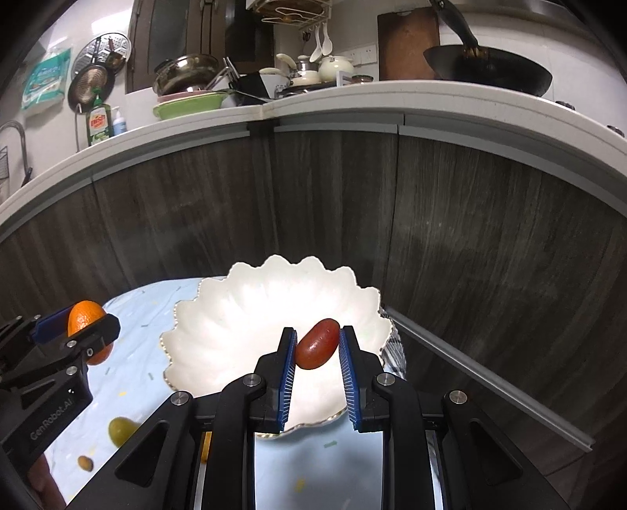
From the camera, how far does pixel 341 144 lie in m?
0.379

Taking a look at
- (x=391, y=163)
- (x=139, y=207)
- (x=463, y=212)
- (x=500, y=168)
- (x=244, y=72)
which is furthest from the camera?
(x=244, y=72)

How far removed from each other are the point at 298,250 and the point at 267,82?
2.762 feet

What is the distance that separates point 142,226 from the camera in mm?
442

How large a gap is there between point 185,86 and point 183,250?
616 mm

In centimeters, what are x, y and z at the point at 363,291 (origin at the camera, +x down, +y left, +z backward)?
(2.9, -6.3, -32.9)

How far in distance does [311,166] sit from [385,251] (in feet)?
0.752

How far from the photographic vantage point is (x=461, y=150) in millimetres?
231

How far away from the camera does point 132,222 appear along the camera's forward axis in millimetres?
420

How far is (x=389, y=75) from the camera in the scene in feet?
2.242

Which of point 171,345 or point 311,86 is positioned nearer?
point 171,345

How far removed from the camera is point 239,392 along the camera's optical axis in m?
0.066

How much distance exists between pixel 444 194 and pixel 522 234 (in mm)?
117

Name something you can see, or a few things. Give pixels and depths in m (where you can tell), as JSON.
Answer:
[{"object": "bowl", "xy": [243, 321], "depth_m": 0.361}, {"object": "small red oval fruit", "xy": [317, 343], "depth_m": 0.107}, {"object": "small brown fruit", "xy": [85, 462]}]

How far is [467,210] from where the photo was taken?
0.259m

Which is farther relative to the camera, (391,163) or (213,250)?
(213,250)

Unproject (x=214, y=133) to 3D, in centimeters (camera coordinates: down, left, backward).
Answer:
(-31.8, 23.9, -46.1)

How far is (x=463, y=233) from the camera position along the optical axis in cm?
27.6
